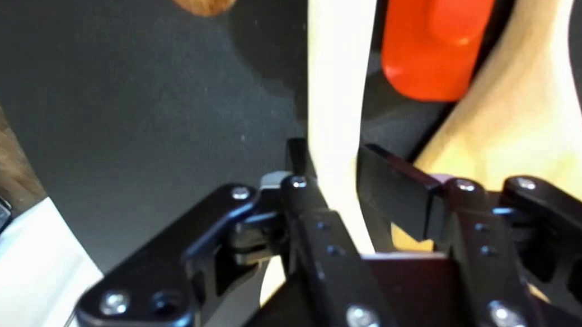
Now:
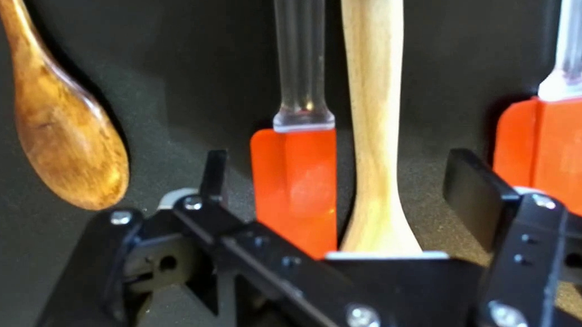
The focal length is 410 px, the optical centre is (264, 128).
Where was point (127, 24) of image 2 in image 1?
out of view
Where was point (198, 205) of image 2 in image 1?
on the gripper
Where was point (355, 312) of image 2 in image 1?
on the gripper
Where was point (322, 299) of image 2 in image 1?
on the gripper
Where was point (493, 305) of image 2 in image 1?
on the gripper
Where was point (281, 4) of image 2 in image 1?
out of view
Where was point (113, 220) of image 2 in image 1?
on the gripper
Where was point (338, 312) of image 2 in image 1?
on the gripper
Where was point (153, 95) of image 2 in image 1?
out of view
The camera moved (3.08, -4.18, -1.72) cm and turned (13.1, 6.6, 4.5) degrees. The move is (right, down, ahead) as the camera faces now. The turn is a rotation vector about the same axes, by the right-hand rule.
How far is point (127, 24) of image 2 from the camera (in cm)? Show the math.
In image 1: out of view, so can't triangulate
Estimated depth ≈ 16.3 cm
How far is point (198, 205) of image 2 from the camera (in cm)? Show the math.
In image 1: it moves with the camera, so can't triangulate
Estimated depth ≈ 11.6 cm
